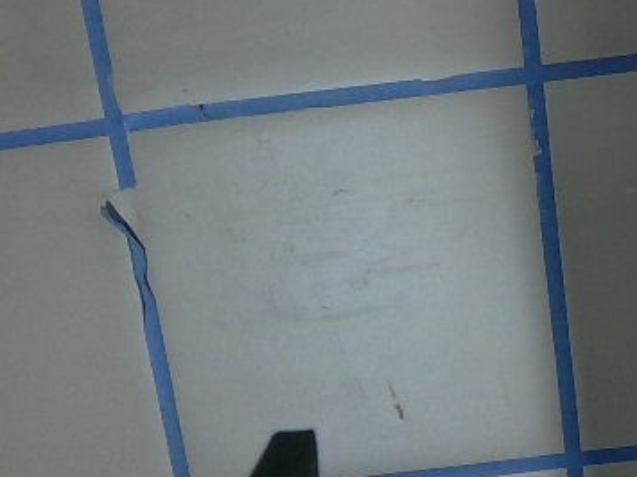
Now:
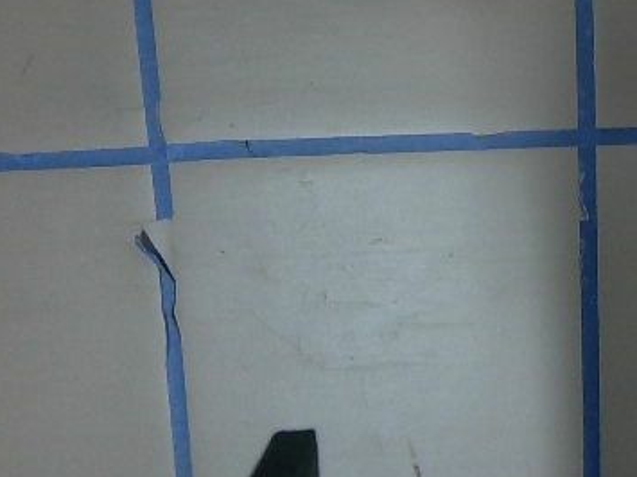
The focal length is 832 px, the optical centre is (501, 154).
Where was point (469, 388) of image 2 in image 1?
[442, 327]
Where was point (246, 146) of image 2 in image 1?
[202, 110]
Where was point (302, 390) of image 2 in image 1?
[280, 343]
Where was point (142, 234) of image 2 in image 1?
[107, 204]
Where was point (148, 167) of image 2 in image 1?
[106, 139]
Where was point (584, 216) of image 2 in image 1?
[537, 150]
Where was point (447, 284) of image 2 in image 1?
[412, 228]
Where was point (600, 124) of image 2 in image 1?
[545, 61]
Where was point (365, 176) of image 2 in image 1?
[321, 130]
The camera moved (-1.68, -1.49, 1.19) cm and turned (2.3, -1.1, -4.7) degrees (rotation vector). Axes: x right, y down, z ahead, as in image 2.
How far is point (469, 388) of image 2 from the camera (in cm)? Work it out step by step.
In image 1: (442, 327)
Lens distortion: small
Without the rotation = (442, 327) rotated by (-2.3, 1.1, 4.7) degrees = (442, 357)
Parallax in y = 357 - 388 = -31 px
Pixels from centre = 357 - 154 = 203 px
Depth = (focal length * move down - pixels from centre * move ahead) / parallax = (832 * (-1.49) - 203 * 1.19) / (-31) = (-1239.68 - 241.57) / (-31) = -1481.25 / (-31) = 47.8 cm
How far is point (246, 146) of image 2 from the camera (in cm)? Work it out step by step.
In image 1: (202, 110)
Lens distortion: small
Without the rotation = (202, 110) rotated by (-2.3, 1.1, 4.7) degrees = (224, 120)
Parallax in y = 120 - 146 = -26 px
Pixels from centre = 120 - 154 = -34 px
Depth = (focal length * move down - pixels from centre * move ahead) / parallax = (832 * (-1.49) - (-34) * 1.19) / (-26) = (-1239.68 - (-40.46)) / (-26) = -1199.22 / (-26) = 46.1 cm
